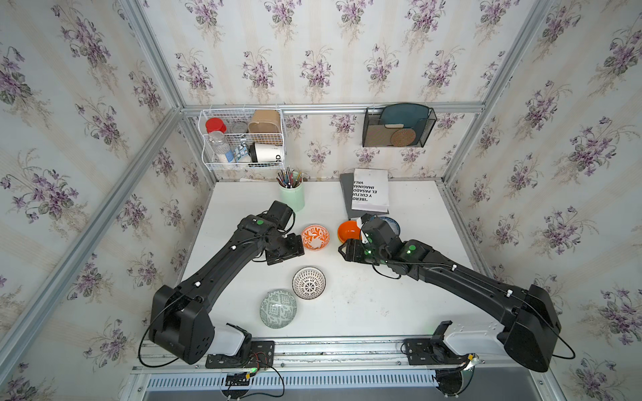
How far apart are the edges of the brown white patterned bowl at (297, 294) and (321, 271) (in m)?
0.114
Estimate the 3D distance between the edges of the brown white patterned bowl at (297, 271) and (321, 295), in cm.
11.6
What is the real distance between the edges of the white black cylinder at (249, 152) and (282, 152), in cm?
12.3
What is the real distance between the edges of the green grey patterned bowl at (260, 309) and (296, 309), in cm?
11.8
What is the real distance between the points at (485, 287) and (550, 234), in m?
0.467
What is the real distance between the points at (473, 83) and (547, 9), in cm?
25.1
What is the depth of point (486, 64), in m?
0.875
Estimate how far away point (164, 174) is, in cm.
89.8
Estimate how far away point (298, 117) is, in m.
1.032
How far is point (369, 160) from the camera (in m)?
1.195
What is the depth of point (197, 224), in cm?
110.5
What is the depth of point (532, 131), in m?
0.787
